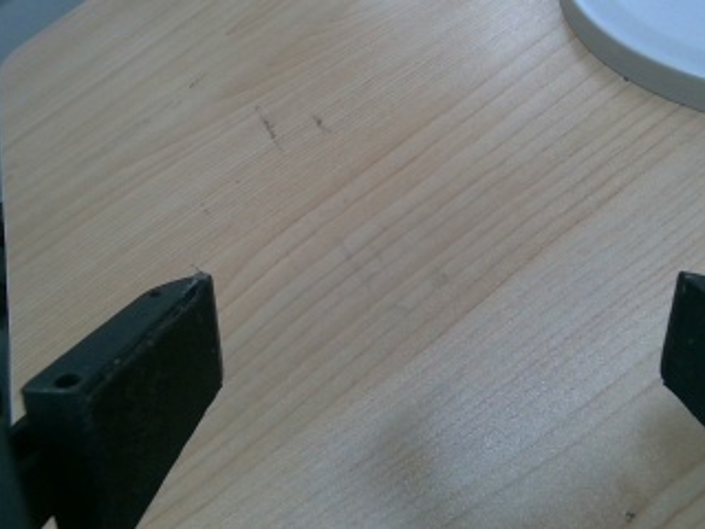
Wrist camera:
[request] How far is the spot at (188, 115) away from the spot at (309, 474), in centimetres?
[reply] 20.1cm.
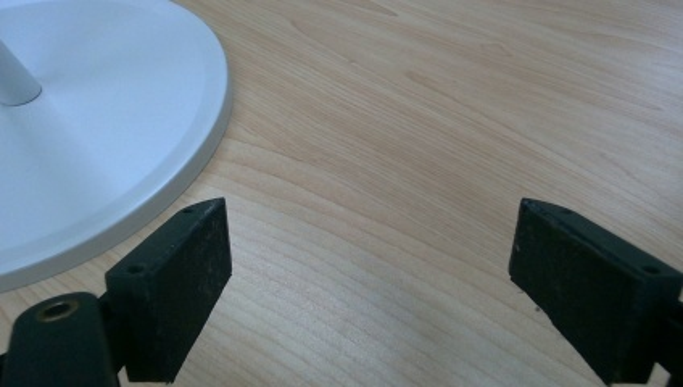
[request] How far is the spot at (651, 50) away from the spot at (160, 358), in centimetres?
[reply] 32.9cm.
